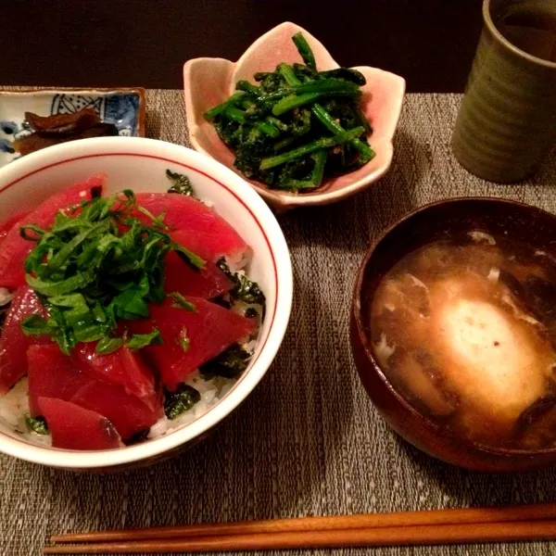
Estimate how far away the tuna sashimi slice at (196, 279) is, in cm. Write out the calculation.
Edge pixels: (164, 271), (231, 285)
Actual size ≈ 3.3 cm
Apparent size = √((231 − 164)² + (285 − 271)²) = 68 px
Focal length ≈ 770 px
Distance = focal length × actual size ÷ apparent size = 770 × 3.3 ÷ 68 = 37.4 cm
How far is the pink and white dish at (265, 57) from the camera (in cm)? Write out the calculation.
Edge pixels: (183, 89), (406, 89)
Actual size ≈ 14.7 cm
Apparent size = 406 − 183 = 223 px
Distance = focal length × actual size ÷ apparent size = 770 × 14.7 ÷ 223 = 50.8 cm
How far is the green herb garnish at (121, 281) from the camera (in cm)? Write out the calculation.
Edge pixels: (25, 265), (203, 265)
Actual size ≈ 8.2 cm
Apparent size = 203 − 25 = 178 px
Distance = focal length × actual size ÷ apparent size = 770 × 8.2 ÷ 178 = 35.5 cm
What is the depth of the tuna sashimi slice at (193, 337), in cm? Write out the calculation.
Edge pixels: (162, 385), (253, 321)
Actual size ≈ 5.2 cm
Apparent size = √((253 − 162)² + (385 − 321)²) = 111 px
Distance = focal length × actual size ÷ apparent size = 770 × 5.2 ÷ 111 = 36.1 cm
